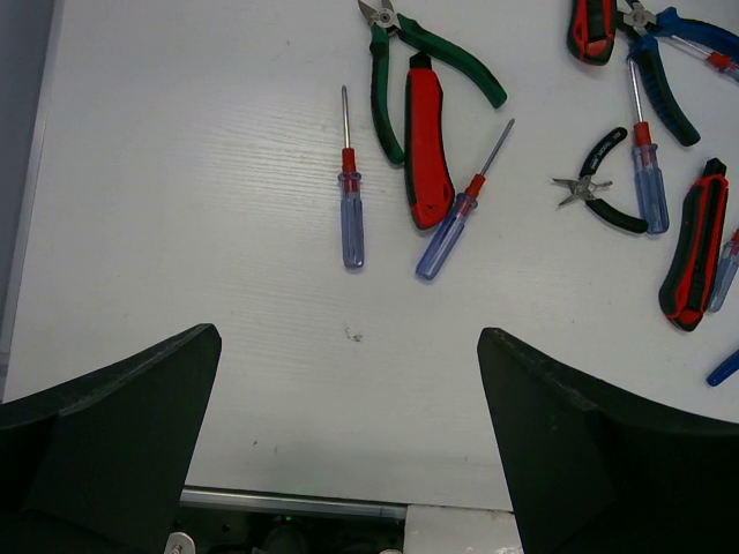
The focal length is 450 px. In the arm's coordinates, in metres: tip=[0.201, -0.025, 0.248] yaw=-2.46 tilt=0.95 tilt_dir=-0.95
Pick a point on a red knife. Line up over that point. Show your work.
Red knife: at (425, 143)
Going straight down, the gripper lands at: (333, 321)
Offset right in the picture ≈ 0.074 m
Offset up in the picture ≈ 0.150 m
Picture right, in the arm's axes = (cos(yaw), sin(yaw)) = (cos(-2.46), sin(-2.46)) = (-0.777, -0.630)
Picture up, in the arm's axes = (-sin(yaw), cos(yaw)) = (0.630, -0.777)
Move = offset right × picture right + offset up × picture up = 0.074 × (-0.777, -0.630) + 0.150 × (0.630, -0.777) = (0.037, -0.163) m
Goal = tip + move = (0.201, -0.025) + (0.037, -0.163) = (0.238, -0.188) m
Length of the move = √(0.037² + (-0.163)²) = 0.167 m
Lined up already (within 0.02 m)? 0.167 ≥ 0.02, so no
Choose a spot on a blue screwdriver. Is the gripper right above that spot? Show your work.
Blue screwdriver: at (649, 173)
Going straight down, the gripper lands at: (333, 321)
Offset right in the picture ≈ 0.282 m
Offset up in the picture ≈ 0.135 m
Picture right, in the arm's axes = (cos(yaw), sin(yaw)) = (cos(-2.46), sin(-2.46)) = (-0.777, -0.630)
Picture up, in the arm's axes = (-sin(yaw), cos(yaw)) = (0.630, -0.777)
Move = offset right × picture right + offset up × picture up = 0.282 × (-0.777, -0.630) + 0.135 × (0.630, -0.777) = (-0.134, -0.283) m
Goal = tip + move = (0.201, -0.025) + (-0.134, -0.283) = (0.067, -0.308) m
Length of the move = √((-0.134)² + (-0.283)²) = 0.313 m
Lined up (within 0.02 m)? 0.313 ≥ 0.02, so no
